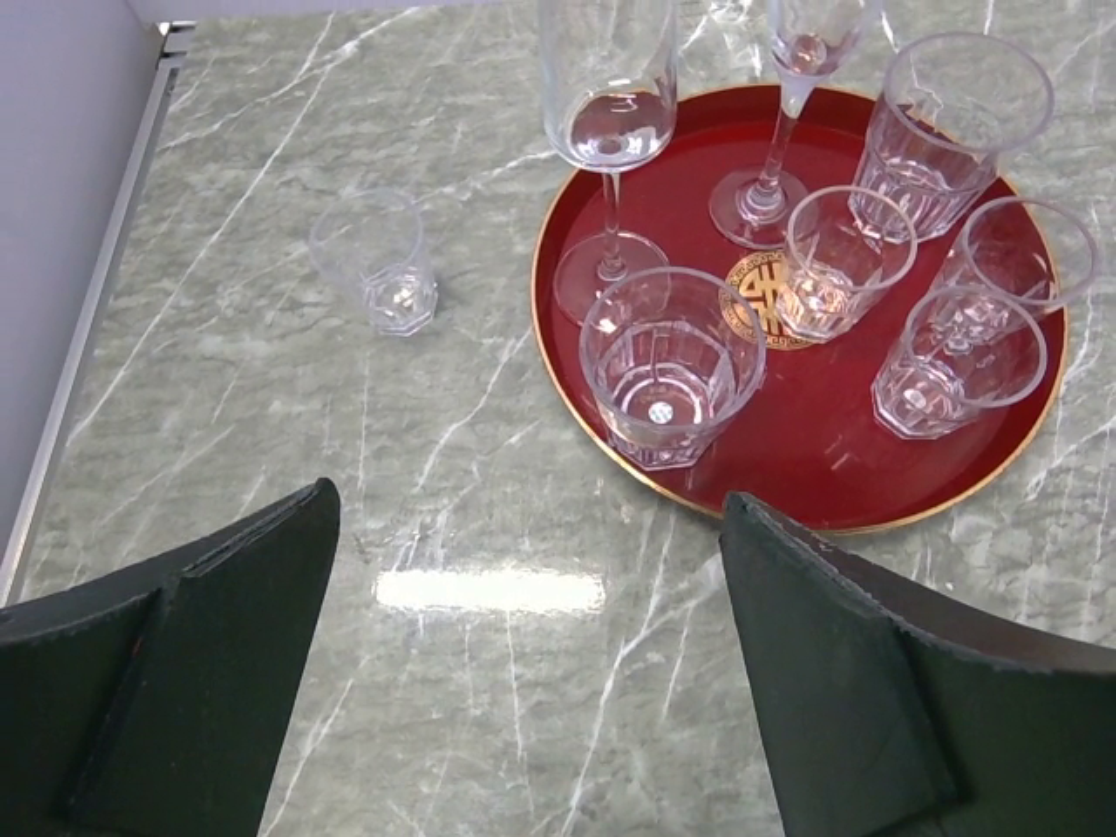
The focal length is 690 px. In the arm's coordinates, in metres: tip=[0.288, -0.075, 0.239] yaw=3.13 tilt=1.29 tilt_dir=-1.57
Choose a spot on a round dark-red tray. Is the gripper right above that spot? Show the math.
Round dark-red tray: pixel (811, 438)
Spot straight below the gripper: (564, 628)
Offset right in the image ≈ 0.139 m
Offset up in the image ≈ 0.102 m
Image right, in the arm's axes = (cos(yaw), sin(yaw)) = (cos(3.13), sin(3.13)) = (-1.000, 0.012)
Image up, in the arm's axes = (-sin(yaw), cos(yaw)) = (-0.012, -1.000)
Move = offset right × image right + offset up × image up = 0.139 × (-1.000, 0.012) + 0.102 × (-0.012, -1.000) = (-0.140, -0.100) m
Goal = tip + move = (0.288, -0.075) + (-0.140, -0.100) = (0.148, -0.175) m
Length of the move = √((-0.140)² + (-0.100)²) = 0.172 m
Lined up (within 0.02 m)? 0.172 ≥ 0.02, so no
